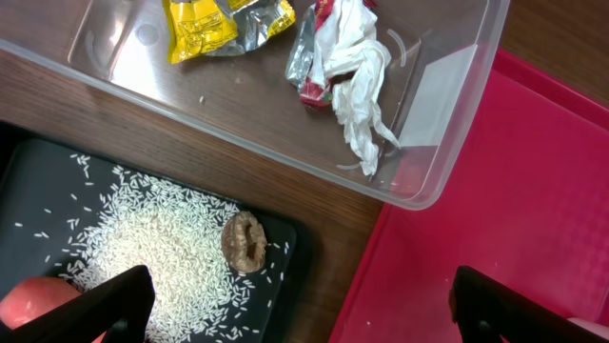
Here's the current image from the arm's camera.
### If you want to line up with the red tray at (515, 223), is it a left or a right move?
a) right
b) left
a

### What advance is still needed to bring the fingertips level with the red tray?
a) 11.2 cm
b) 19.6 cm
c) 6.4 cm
b

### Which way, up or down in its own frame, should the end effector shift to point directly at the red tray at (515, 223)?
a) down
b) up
a

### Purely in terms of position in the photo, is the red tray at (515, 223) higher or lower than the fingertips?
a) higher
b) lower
a

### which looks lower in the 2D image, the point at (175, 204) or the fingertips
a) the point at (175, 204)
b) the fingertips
b

